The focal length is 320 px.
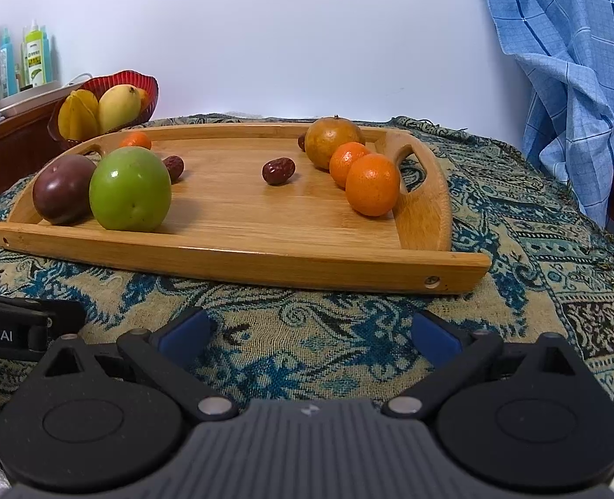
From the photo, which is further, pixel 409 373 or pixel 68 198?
pixel 68 198

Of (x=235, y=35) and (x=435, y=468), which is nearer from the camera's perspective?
(x=435, y=468)

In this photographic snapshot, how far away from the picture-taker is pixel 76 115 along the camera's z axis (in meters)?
0.377

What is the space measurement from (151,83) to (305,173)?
42.6 centimetres

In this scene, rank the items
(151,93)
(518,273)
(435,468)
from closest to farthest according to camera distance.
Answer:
(435,468) → (518,273) → (151,93)

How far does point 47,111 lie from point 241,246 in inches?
23.57

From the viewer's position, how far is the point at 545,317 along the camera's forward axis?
0.155 m

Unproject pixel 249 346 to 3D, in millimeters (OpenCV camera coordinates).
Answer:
(-27, 46, 150)

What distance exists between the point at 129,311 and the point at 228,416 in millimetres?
135

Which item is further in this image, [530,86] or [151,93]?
[530,86]

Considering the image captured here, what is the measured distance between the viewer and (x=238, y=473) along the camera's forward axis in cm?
4.1

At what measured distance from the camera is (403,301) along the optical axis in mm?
172

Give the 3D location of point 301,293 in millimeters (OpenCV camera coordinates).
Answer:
(-3, 24, 177)

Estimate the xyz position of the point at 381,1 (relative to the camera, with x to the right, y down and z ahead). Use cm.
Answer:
(14.7, -48.8, 49.5)

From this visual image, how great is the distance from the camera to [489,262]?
0.504 ft

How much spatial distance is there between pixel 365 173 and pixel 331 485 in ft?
0.626

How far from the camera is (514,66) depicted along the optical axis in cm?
52.0

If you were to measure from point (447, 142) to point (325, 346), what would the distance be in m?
0.417

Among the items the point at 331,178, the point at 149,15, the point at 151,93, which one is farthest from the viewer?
the point at 149,15

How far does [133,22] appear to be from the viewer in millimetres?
542

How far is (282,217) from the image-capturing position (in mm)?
224

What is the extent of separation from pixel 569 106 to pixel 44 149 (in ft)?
3.141

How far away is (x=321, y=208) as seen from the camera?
23.5 cm
